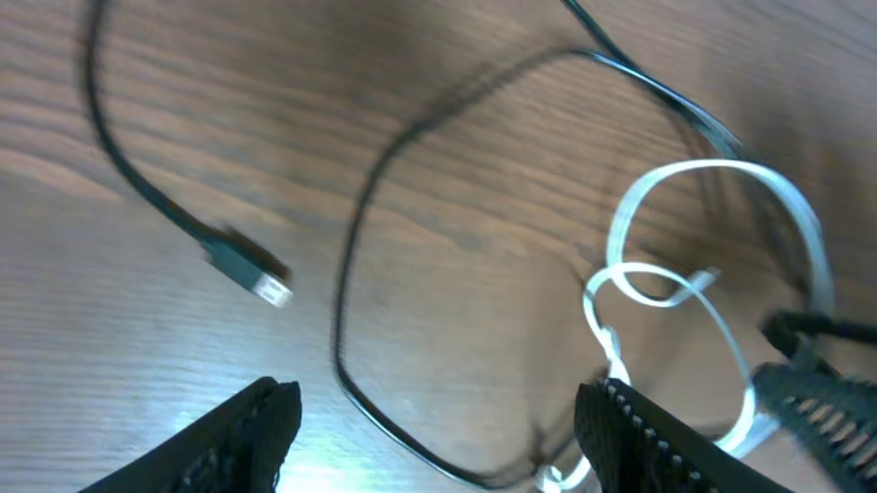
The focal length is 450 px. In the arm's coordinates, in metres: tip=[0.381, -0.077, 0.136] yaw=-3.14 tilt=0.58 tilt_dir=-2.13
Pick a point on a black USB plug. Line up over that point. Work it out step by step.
Black USB plug: pixel (241, 259)
Where the gripper would land: (348, 318)
Offset right in the picture ~ -0.050 m
Offset up in the picture ~ 0.030 m
Picture right, in the arm's axes = (cos(yaw), sin(yaw)) = (cos(-3.14), sin(-3.14)) = (-1.000, -0.002)
Picture up, in the arm's axes = (-sin(yaw), cos(yaw)) = (0.002, -1.000)
Move = offset right * picture right + offset up * picture up = -0.050 * (-1.000, -0.002) + 0.030 * (0.002, -1.000) = (0.050, -0.030) m
Target = tip + move = (0.381, -0.077) + (0.050, -0.030) = (0.431, -0.107) m
Length of the move = sqrt(0.050**2 + (-0.030)**2) = 0.058 m
Already lined up (within 0.02 m)? 0.058 >= 0.02, so no
